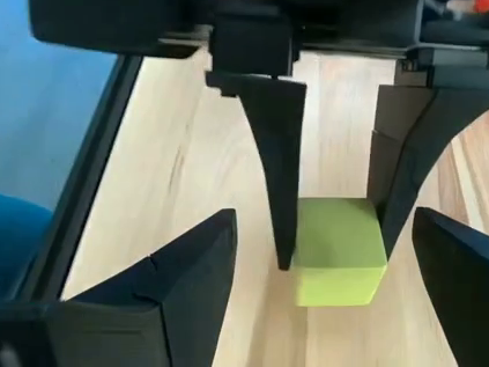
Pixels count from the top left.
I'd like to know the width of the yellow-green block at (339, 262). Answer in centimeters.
I'd put it at 3.0 cm.
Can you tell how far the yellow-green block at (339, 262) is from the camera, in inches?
Its depth is about 5.0 in.
